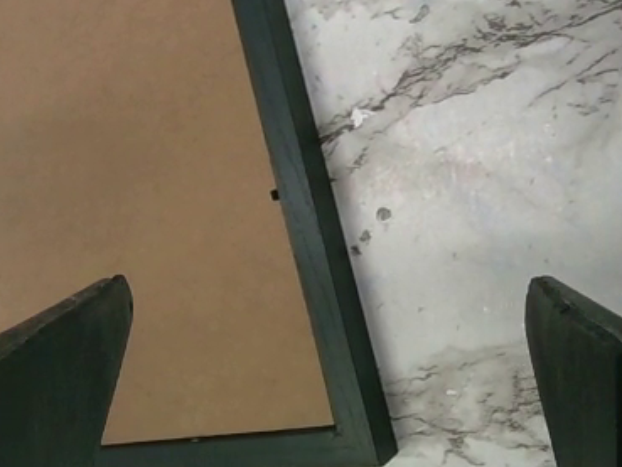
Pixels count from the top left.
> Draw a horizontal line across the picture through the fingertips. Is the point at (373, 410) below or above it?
Below
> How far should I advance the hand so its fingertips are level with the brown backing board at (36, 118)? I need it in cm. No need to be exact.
17 centimetres
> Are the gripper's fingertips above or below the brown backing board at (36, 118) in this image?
Below
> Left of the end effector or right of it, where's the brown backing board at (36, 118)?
Left
